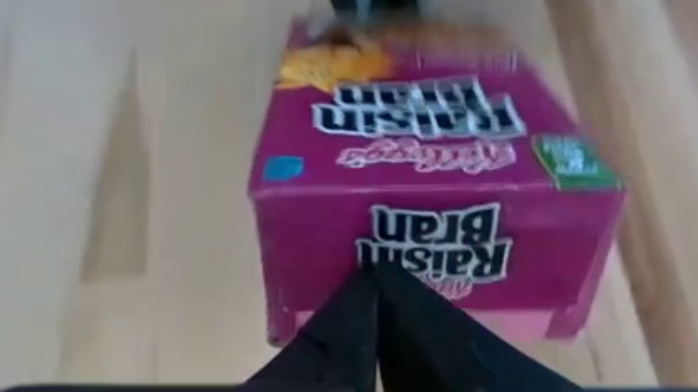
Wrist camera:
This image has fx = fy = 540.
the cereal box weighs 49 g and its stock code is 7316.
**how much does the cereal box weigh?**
the cereal box weighs 49 g.

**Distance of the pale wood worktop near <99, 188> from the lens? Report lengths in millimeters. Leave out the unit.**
239

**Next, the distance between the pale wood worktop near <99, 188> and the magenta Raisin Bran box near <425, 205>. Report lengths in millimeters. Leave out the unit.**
189

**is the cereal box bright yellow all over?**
no, it's mostly magenta

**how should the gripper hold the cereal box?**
grip it gently by its sides so the thin cardboard doesn't get crushed.

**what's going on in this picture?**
a small kellogg's raisin bran box appears upside down over a pale wooden surface, with dark gripper parts at the bottom edge.

